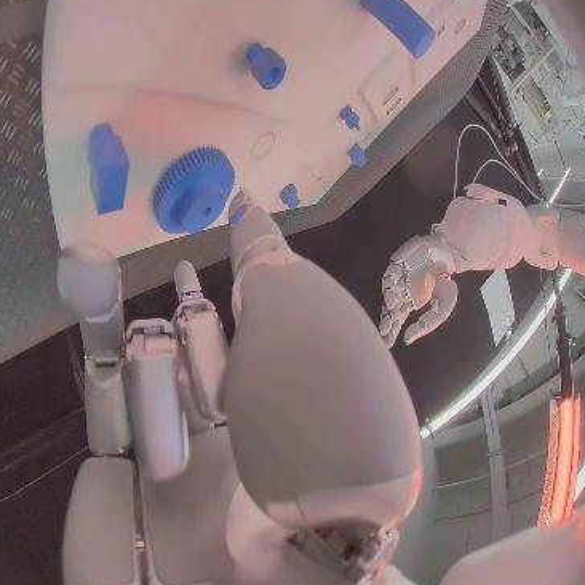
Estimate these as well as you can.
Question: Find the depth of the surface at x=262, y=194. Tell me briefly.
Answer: It's roughly 22.6 cm from the lens.

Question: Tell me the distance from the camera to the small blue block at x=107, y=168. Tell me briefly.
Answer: 5.1 cm from the camera.

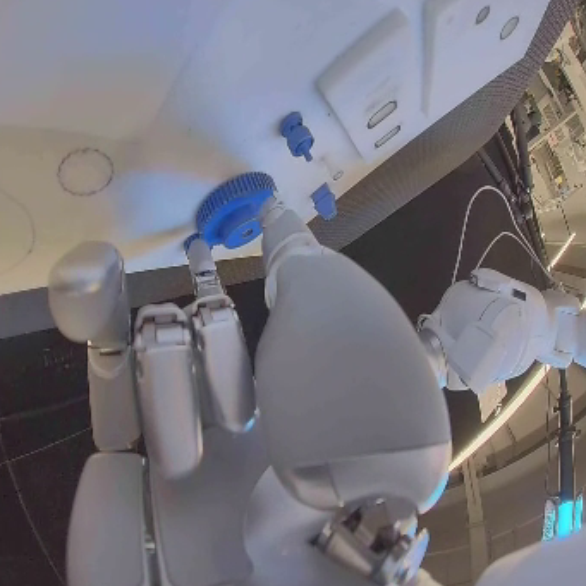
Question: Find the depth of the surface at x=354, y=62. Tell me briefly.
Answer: It's roughly 8.5 cm from the lens.

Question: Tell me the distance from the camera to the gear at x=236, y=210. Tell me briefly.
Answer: 13.8 cm from the camera.

